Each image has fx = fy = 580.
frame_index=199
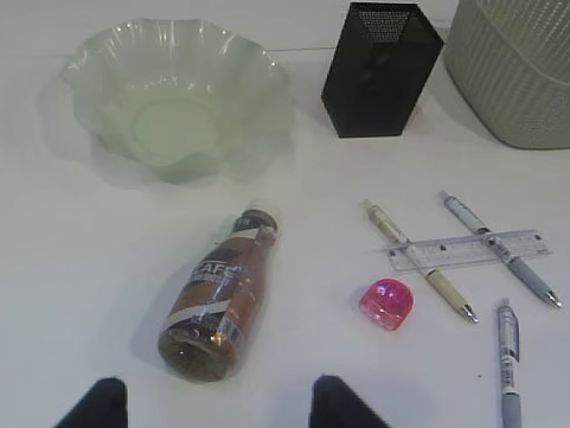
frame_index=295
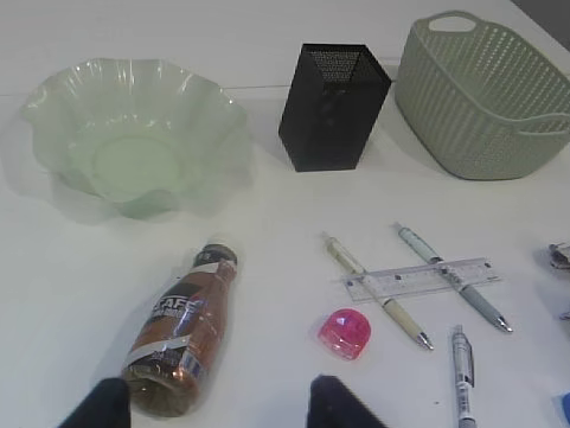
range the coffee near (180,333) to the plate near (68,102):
303 mm
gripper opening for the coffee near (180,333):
57 mm
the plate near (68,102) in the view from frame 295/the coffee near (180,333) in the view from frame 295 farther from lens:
The plate
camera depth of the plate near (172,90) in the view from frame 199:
620 mm
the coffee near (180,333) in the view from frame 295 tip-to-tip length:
149 mm
